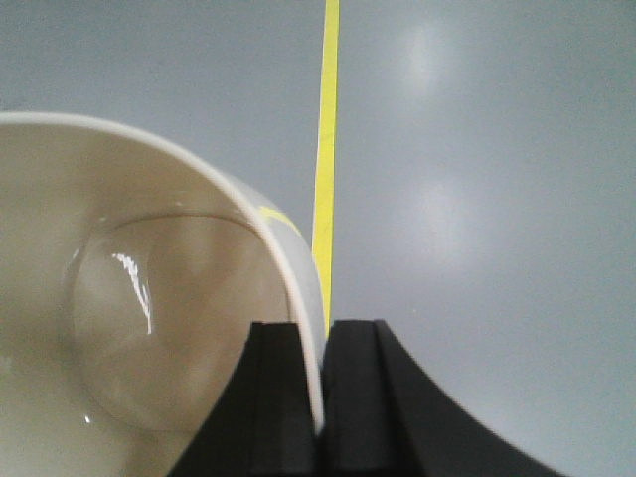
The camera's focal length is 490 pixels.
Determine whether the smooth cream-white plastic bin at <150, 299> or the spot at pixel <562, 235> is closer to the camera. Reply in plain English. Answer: The smooth cream-white plastic bin at <150, 299> is nearer.
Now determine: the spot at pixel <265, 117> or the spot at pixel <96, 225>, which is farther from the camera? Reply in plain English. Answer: the spot at pixel <265, 117>
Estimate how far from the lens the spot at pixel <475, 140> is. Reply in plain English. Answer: The depth is 5.0 feet.
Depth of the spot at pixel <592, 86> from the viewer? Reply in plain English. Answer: Roughly 5.3 feet.
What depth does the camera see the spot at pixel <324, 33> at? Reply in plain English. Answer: Estimated at 5.5 feet.
